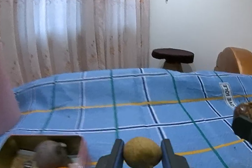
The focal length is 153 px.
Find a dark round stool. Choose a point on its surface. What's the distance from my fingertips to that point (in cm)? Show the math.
Where the fingertips would meet: at (142, 145), depth ≈ 13.1 cm
Dark round stool: at (173, 57), depth ≈ 192.0 cm
Forward = object depth - fingertip depth = 192.0 - 13.1 = 178.9 cm
Right of the fingertips ≈ 41.0 cm
Down from the fingertips ≈ -67.0 cm
Distance = sqrt(forward^2 + right^2 + down^2) = sqrt(178.9^2 + 41.0^2 + (-67.0)^2) = 195.4 cm
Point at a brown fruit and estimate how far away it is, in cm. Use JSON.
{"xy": [250, 111], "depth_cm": 11.5}
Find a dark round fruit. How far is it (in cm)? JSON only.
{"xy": [51, 155], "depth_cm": 15.8}
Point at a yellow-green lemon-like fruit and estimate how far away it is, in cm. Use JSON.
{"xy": [142, 153], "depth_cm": 10.2}
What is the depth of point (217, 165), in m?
0.202
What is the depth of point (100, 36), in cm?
135.7
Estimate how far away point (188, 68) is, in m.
2.357
